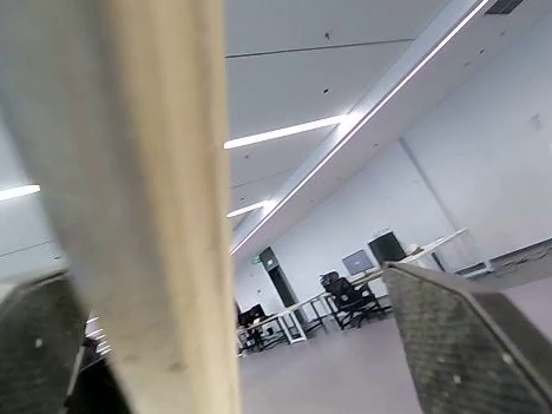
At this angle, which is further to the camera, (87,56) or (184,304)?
(184,304)

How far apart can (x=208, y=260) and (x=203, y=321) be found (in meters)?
0.015

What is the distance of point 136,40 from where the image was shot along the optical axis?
5.0 centimetres

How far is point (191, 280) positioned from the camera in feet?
0.225

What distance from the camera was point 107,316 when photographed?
68mm

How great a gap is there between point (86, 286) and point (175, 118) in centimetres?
3.6

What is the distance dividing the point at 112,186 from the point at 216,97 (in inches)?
0.92

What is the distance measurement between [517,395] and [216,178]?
62 millimetres

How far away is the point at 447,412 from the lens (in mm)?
75

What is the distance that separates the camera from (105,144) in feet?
0.174

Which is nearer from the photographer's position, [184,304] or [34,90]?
[34,90]

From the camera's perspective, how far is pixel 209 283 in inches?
2.91

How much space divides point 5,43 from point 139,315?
0.160 ft

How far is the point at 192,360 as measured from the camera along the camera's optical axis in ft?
0.252

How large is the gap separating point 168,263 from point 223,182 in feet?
0.063

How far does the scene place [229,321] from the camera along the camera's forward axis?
85mm

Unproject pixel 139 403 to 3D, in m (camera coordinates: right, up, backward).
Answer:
(-0.035, -0.051, -0.085)

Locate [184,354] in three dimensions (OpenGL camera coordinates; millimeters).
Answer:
(-20, -33, -75)

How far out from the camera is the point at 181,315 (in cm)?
7.0

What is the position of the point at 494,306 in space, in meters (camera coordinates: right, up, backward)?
(0.041, -0.019, -0.069)
